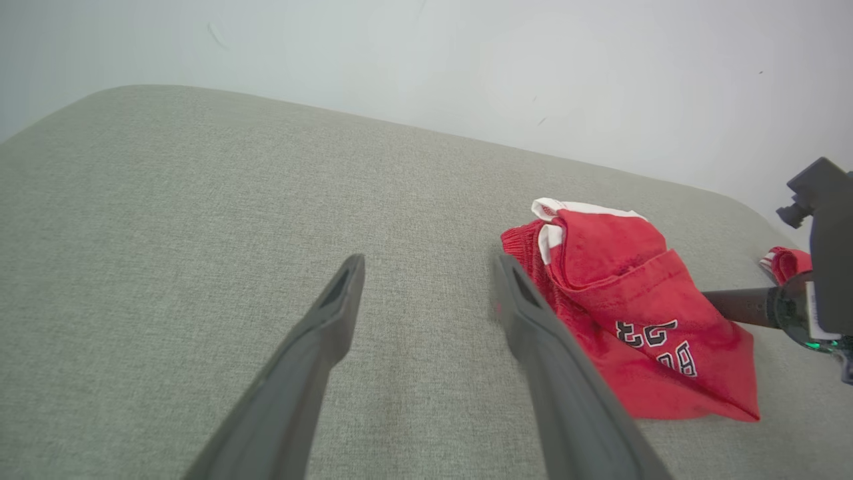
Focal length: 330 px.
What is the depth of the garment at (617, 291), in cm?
21.4
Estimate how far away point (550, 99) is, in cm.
57.9
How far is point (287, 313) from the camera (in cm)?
19.2
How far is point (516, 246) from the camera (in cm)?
23.4
